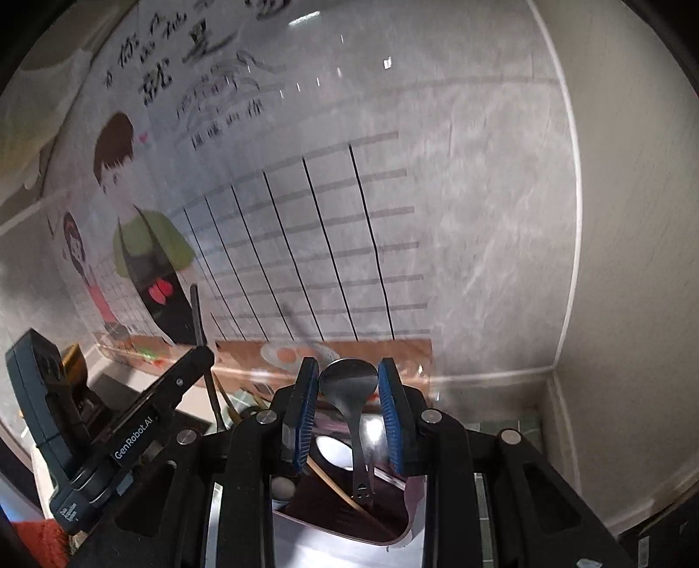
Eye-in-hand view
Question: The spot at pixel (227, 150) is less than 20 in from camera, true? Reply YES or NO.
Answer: YES

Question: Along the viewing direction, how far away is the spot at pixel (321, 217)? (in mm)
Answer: 225 mm

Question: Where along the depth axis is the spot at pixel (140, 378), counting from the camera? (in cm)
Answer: 54.2 cm

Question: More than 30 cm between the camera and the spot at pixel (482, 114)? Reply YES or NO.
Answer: NO

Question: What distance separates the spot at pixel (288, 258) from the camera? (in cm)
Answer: 25.8 cm

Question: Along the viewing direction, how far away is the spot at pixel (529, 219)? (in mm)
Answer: 175 mm

